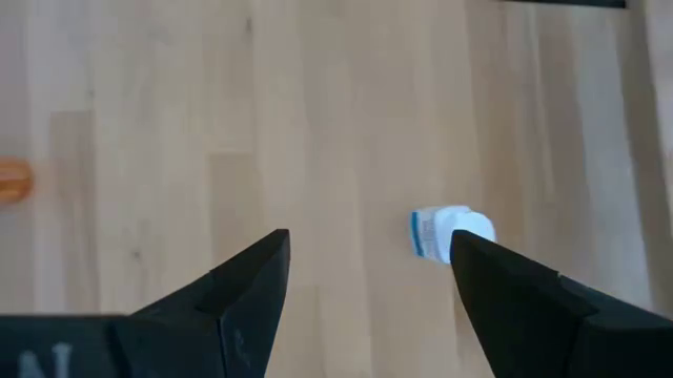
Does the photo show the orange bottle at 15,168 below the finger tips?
no

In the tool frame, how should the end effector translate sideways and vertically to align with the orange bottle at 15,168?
left 10.5 in / down 1.0 in

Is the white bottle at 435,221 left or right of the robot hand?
right

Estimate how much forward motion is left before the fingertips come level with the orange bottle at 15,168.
roughly 6.3 in

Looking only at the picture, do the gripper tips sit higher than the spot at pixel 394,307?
yes

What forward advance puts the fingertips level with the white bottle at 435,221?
roughly 6.6 in

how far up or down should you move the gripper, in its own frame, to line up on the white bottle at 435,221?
down 3.0 in

